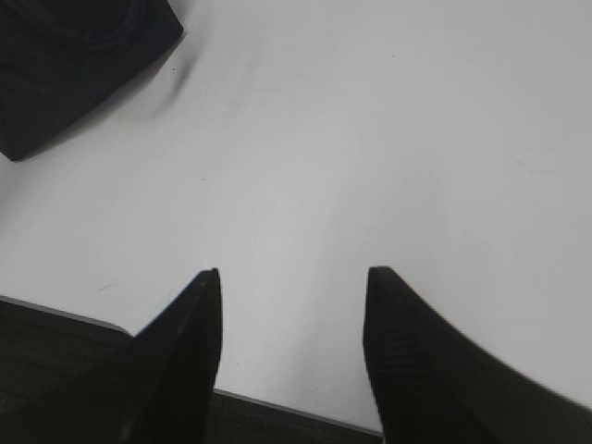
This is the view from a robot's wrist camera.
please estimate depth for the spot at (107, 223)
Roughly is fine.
369 mm
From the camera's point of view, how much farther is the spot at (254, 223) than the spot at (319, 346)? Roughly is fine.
50 mm
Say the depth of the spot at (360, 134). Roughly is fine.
418 mm
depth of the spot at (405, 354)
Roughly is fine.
88 mm
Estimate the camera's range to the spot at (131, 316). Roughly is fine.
329 mm
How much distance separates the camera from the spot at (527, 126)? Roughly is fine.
428 mm
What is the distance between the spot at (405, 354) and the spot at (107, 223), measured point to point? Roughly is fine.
331 mm
